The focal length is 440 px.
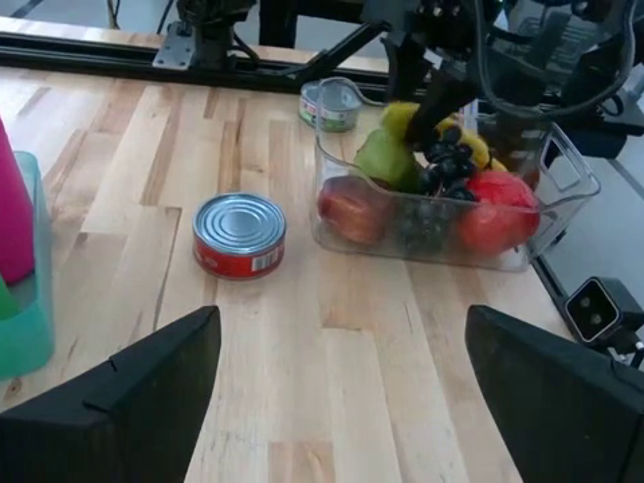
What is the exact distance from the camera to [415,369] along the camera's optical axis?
0.348m

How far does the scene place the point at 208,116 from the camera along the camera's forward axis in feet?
1.914

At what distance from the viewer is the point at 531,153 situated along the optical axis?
51.5 cm

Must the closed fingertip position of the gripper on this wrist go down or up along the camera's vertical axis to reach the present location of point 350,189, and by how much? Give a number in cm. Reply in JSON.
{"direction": "up", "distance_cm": 6.7}

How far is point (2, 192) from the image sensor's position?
0.968 ft

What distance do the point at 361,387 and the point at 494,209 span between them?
19.2 centimetres

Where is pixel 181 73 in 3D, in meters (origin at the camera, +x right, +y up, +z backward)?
(-0.206, 0.247, -0.631)

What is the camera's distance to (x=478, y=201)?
1.342ft

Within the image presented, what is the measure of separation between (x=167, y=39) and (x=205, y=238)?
1.474 feet

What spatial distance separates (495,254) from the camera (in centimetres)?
43.2

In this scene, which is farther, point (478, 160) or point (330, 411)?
point (478, 160)

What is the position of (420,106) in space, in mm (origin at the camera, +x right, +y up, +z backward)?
(92, 126, -409)

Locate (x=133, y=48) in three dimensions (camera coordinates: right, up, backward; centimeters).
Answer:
(-29.5, 30.1, -66.9)

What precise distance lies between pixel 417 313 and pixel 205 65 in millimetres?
483

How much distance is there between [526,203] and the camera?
404mm

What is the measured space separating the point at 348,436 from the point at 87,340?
0.205m

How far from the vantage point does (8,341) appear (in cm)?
26.1

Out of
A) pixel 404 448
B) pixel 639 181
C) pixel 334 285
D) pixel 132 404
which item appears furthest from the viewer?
pixel 639 181

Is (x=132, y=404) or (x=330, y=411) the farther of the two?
(x=330, y=411)

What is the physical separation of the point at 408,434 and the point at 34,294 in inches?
12.18

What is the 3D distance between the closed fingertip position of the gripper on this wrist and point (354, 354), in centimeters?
25.1

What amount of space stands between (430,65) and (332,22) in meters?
0.648

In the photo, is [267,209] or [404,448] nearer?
[404,448]

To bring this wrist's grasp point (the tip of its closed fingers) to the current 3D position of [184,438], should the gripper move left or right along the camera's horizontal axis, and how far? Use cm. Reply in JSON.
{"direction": "left", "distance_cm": 3.3}

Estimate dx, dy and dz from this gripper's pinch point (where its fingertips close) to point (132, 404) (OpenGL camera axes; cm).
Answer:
(-3.4, -0.4, 4.8)

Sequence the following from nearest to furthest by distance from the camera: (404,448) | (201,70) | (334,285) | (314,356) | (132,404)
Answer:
(132,404) < (404,448) < (314,356) < (334,285) < (201,70)

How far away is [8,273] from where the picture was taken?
1.085 ft
